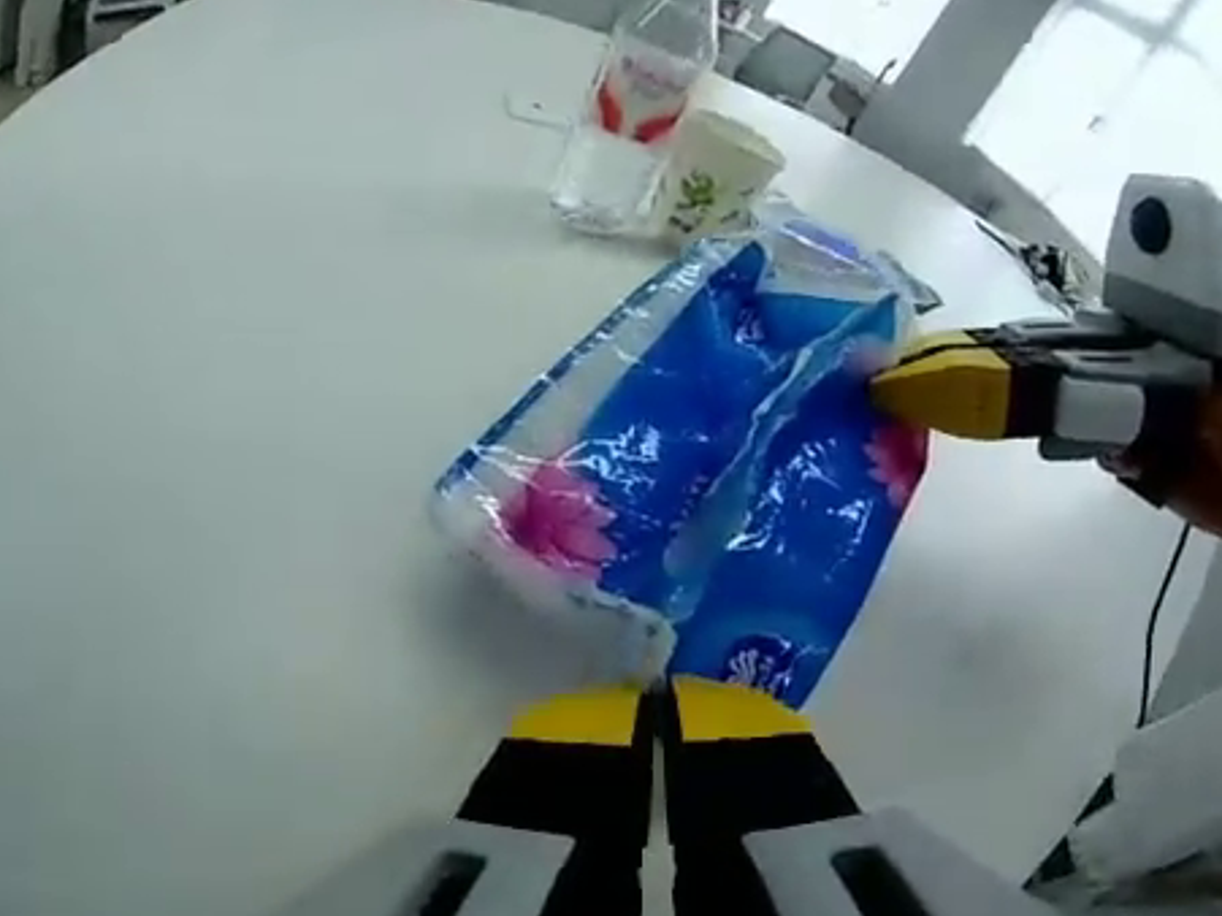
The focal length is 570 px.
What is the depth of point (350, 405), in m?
0.18
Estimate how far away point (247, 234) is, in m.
0.20
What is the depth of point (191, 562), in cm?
11.8
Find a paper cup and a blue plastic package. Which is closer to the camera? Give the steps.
Paper cup: at (724, 163), depth ≈ 30.6 cm
Blue plastic package: at (692, 494), depth ≈ 13.4 cm
Comparison: 13.4 < 30.6
Closer to the camera: blue plastic package
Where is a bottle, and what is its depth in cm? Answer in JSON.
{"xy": [662, 47], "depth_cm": 24.2}
